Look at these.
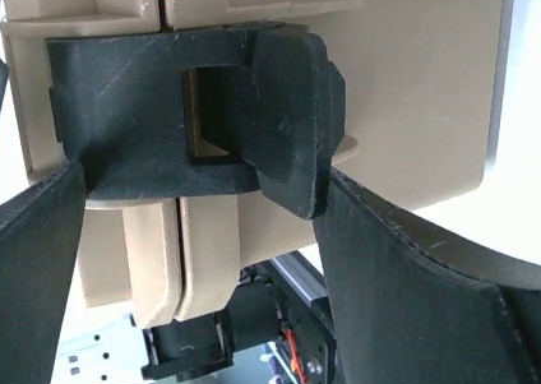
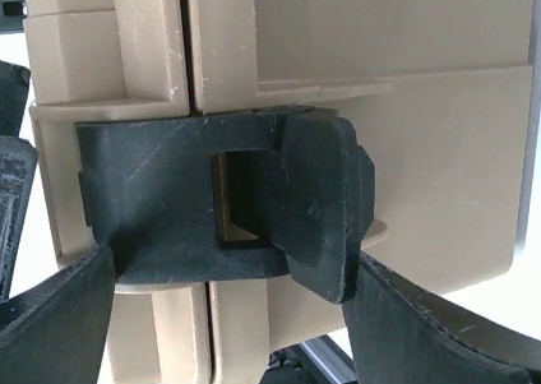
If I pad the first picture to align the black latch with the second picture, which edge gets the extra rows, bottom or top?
Top.
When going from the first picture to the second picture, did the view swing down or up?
Up.
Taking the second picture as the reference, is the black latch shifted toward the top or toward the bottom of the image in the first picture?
Toward the top.
